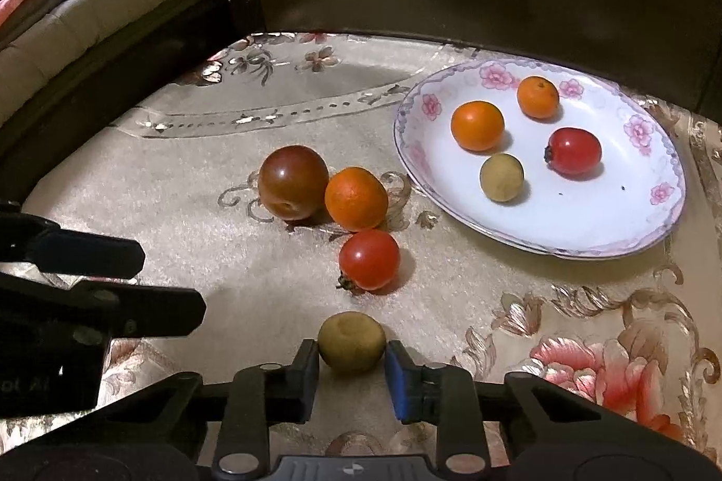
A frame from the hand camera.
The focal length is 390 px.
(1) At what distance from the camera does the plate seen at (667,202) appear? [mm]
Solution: 159 millimetres
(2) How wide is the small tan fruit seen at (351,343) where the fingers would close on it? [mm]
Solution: 27 millimetres
